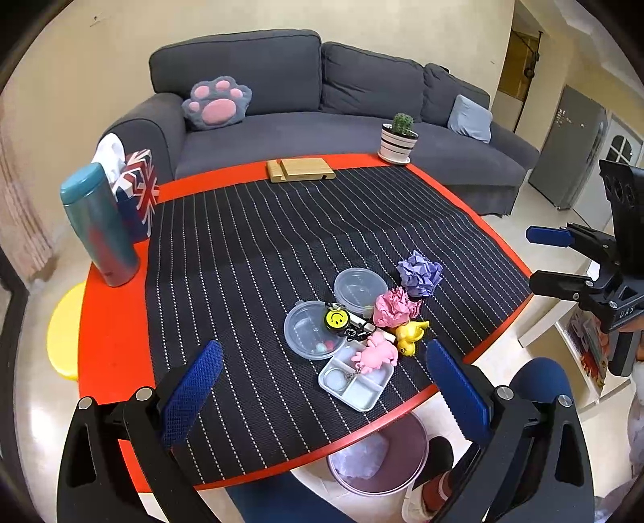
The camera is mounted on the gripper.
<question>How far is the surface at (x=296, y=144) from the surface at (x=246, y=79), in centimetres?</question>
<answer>It comes to 49.1 cm.</answer>
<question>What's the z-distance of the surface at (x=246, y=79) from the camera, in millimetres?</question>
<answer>I'd estimate 771 mm.</answer>
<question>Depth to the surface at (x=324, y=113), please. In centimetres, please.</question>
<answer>It's 104.1 cm away.</answer>
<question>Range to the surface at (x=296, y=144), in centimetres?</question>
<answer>68.6 cm or so.</answer>
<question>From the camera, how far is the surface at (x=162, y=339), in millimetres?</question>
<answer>Maybe 219 mm.</answer>
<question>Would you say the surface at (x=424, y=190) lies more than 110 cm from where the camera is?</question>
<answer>no</answer>
